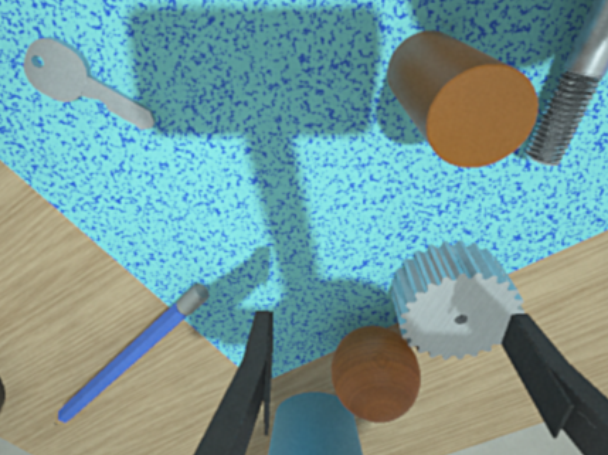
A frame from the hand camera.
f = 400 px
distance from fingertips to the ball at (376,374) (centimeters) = 5.9
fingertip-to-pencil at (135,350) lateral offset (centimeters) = left 10.5
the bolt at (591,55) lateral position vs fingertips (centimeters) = right 6.1
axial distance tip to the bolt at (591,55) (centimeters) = 4.0
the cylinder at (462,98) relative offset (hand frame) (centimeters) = right 1.0, then up 6.6, then forward 0.5
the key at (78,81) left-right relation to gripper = left
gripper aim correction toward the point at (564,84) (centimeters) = right 5.8, then up 6.0
